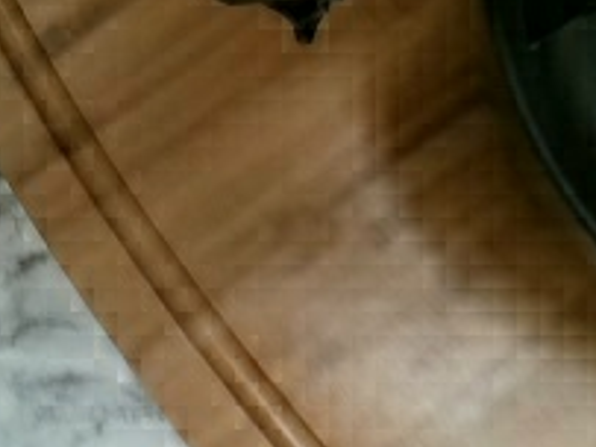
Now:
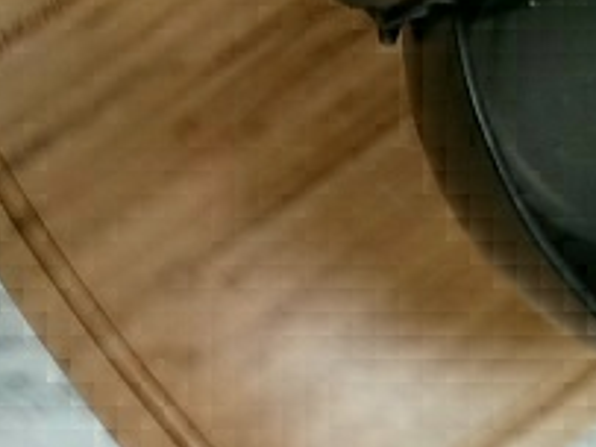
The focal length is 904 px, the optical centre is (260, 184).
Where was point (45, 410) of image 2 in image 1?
[107, 427]
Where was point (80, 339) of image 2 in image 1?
[160, 322]
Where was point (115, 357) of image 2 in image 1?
[209, 347]
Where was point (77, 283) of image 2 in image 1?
[156, 234]
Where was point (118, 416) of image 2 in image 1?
[221, 445]
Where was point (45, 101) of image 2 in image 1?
out of view
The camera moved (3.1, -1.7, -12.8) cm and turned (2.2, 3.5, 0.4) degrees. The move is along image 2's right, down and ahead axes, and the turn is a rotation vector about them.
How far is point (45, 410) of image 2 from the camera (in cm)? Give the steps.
Same point in image 1: (107, 427)
Lens distortion: small
Without the rotation = (107, 427) rotated by (-2.2, -3.5, -0.4) degrees = (49, 469)
Disparity in y = 469 - 410 = 59 px
Pixels from centre = 469 - 184 = 285 px
Depth = (focal length * move down - pixels from centre * move ahead) / disparity = (904 * (-1.7) - 285 * (-12.8)) / 59 = (-1536.8 - (-3648)) / 59 = 2111.2 / 59 = 35.8 cm
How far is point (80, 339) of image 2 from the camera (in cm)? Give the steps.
Same point in image 1: (160, 322)
Lens distortion: small
Without the rotation = (160, 322) rotated by (-2.2, -3.5, -0.4) degrees = (104, 360)
Disparity in x = 104 - 80 = 24 px
Pixels from centre = 104 - 260 = -156 px
Depth = (focal length * move right - pixels from centre * move ahead) / disparity = (904 * 3.1 - (-156) * (-12.8)) / 24 = (2802.4 - 1996.8) / 24 = 805.6 / 24 = 33.6 cm
